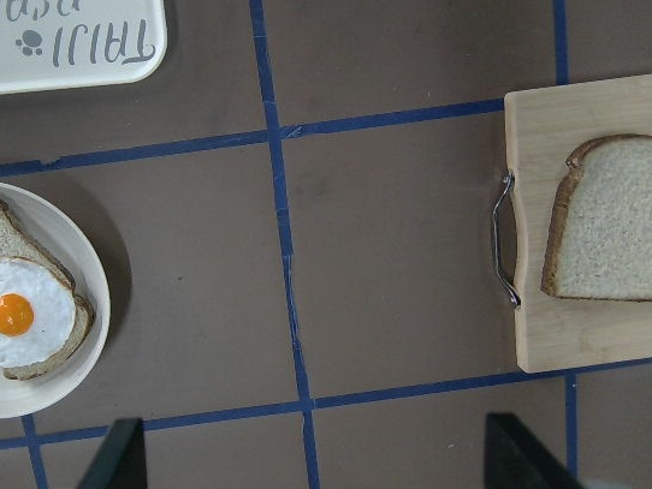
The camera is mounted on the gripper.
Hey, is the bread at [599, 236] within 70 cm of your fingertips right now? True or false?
true
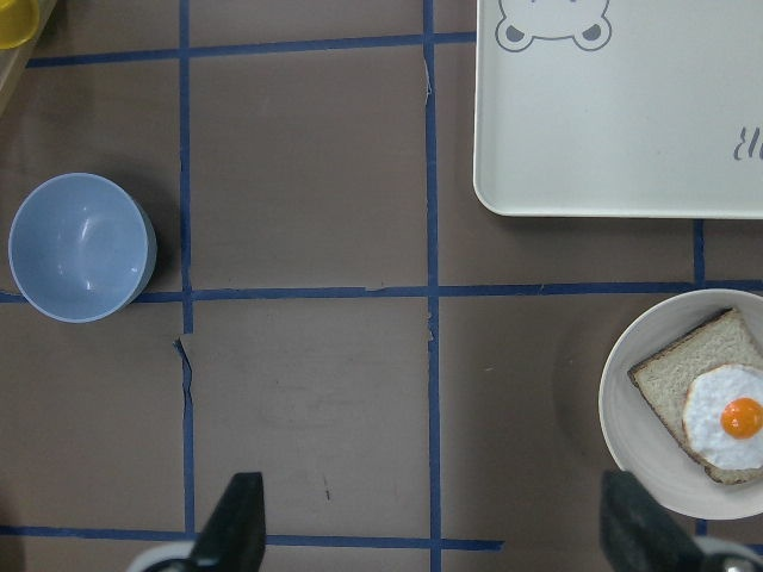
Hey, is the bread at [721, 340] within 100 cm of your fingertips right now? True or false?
true
